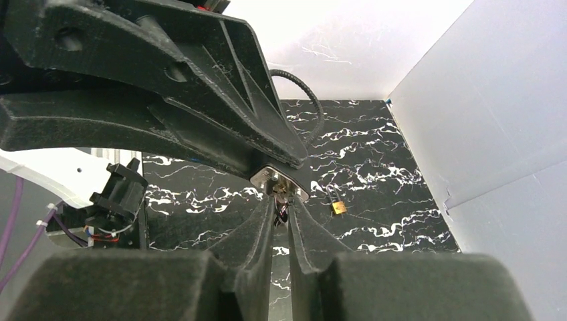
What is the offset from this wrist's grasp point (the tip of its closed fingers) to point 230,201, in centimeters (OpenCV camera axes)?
(-10.8, 5.9, 44.5)

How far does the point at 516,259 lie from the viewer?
628 millimetres

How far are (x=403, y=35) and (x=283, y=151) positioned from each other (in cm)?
72.6

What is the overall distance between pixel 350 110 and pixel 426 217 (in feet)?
1.17

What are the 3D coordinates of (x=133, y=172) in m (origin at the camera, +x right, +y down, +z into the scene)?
(-0.222, 0.014, 0.425)

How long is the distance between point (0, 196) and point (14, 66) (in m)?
0.55

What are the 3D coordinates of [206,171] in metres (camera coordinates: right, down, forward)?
(-0.162, 0.017, 0.611)

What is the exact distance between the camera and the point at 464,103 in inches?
27.88

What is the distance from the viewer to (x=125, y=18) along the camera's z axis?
0.10m

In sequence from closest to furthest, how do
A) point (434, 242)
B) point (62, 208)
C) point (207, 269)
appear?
point (207, 269)
point (62, 208)
point (434, 242)

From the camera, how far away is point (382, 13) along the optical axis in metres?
0.65

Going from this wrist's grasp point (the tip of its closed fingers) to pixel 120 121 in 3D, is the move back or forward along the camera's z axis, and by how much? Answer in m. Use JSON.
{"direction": "back", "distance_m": 0.032}

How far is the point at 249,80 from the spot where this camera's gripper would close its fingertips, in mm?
65

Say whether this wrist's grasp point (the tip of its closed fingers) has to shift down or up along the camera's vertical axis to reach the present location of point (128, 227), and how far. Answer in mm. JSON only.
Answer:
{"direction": "down", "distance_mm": 93}

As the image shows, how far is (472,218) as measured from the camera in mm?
713

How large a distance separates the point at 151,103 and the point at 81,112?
30 millimetres

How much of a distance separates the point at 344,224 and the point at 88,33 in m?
0.63

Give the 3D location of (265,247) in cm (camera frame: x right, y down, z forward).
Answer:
(-0.5, 2.5, 8.7)

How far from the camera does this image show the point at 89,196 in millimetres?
376

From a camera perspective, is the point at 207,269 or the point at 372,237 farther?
the point at 372,237

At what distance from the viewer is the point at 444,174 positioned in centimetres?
77.5

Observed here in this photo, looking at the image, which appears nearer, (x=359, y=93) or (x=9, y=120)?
(x=9, y=120)

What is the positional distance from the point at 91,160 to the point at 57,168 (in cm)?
4.1

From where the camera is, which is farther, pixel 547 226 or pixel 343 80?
pixel 343 80

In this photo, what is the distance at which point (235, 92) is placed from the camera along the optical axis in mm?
136

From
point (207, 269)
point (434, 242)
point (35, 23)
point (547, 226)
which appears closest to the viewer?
point (207, 269)

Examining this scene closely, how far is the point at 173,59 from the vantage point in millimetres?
99
